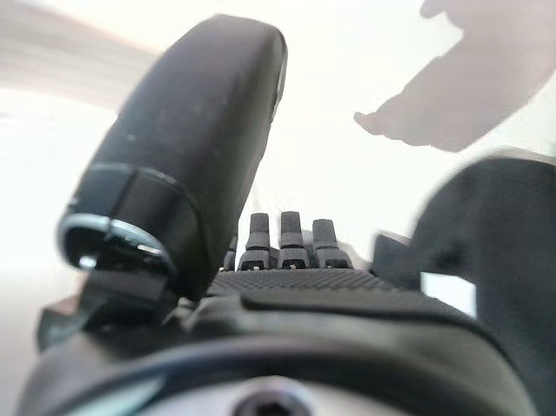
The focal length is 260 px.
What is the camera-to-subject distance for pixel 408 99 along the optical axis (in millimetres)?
290

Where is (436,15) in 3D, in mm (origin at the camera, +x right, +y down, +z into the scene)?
(167, -205, 289)

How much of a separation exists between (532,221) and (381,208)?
13.4 centimetres

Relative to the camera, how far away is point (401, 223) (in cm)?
28.4

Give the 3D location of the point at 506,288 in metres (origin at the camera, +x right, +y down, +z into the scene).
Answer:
(0.144, 0.051, 0.178)

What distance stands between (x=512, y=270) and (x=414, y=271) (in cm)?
6.9

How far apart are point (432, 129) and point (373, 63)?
0.396ft

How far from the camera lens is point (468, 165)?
0.235 metres

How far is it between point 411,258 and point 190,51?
243mm

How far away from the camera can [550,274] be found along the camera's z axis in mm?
164

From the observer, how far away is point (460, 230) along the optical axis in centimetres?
21.4

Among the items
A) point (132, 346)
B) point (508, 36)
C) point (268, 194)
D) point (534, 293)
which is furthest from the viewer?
point (268, 194)

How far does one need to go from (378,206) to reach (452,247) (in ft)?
0.324

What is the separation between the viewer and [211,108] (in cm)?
6.0

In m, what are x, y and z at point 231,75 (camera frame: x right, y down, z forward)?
(-0.012, -0.034, 0.066)

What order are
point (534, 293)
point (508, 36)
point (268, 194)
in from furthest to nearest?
1. point (268, 194)
2. point (508, 36)
3. point (534, 293)

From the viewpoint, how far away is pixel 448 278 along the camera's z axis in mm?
210

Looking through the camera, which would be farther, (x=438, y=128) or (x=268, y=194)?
(x=268, y=194)

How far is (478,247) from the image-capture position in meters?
0.197

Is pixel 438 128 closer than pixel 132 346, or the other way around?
pixel 132 346

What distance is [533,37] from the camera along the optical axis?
0.237 meters

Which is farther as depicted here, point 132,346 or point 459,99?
point 459,99

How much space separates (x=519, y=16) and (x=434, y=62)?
7.2 cm
